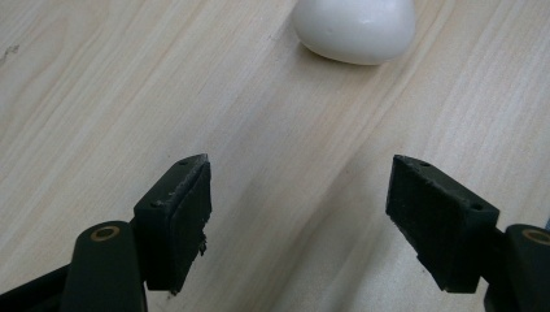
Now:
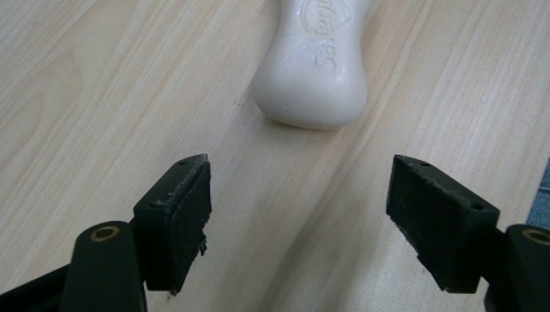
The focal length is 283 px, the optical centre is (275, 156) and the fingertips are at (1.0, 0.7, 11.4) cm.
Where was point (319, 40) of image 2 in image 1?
out of view
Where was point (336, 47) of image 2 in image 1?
out of view
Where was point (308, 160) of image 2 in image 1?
[343, 98]
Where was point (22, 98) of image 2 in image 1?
[45, 20]
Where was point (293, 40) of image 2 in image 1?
out of view
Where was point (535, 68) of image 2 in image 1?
out of view
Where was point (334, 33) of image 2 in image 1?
out of view
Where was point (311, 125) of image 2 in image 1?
[354, 56]
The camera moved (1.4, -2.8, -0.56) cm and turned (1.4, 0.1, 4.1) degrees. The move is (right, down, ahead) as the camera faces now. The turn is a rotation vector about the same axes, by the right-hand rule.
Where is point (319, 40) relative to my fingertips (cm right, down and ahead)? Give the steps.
In image 1: out of view, so can't triangulate
Depth by eye ≈ 12.1 cm
Right of the camera = (x - centre x) × depth / focal length = (319 - 275) × 12.1 / 283 = 1.9 cm
Down from the camera = (y - centre y) × depth / focal length = (40 - 156) × 12.1 / 283 = -5.0 cm
Offset = (right, down, depth) - fingertips = (1.9, -5.0, 12.1) - (1.0, 0.7, 11.4) = (0.9, -5.7, 0.7) cm
Would closing now pinch that exact spot? no
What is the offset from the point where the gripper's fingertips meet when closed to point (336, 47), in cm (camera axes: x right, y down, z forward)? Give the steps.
In image 1: out of view, so can't triangulate
Depth by eye ≈ 12.0 cm
Right of the camera = (x - centre x) × depth / focal length = (336 - 275) × 12.0 / 283 = 2.6 cm
Down from the camera = (y - centre y) × depth / focal length = (47 - 156) × 12.0 / 283 = -4.6 cm
Offset = (right, down, depth) - fingertips = (2.6, -4.6, 12.0) - (1.0, 0.7, 11.4) = (1.6, -5.3, 0.6) cm
Would closing now pinch that exact spot? no
